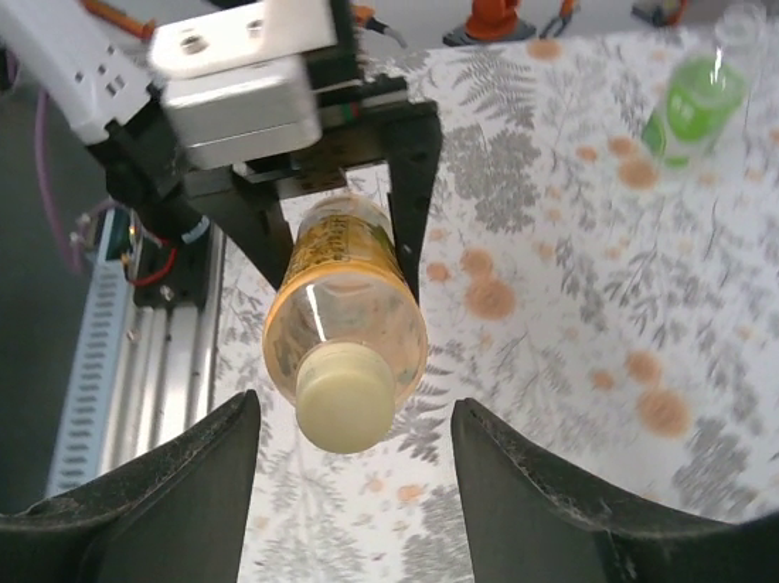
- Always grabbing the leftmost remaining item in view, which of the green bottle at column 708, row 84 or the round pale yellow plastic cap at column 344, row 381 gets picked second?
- The green bottle.
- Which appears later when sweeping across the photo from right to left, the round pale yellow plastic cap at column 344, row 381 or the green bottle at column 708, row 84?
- The round pale yellow plastic cap.
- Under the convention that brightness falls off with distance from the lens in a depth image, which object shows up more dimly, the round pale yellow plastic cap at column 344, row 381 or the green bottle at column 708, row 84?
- The green bottle.
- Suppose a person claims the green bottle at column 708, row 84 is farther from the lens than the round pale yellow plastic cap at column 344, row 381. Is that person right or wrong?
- Right.
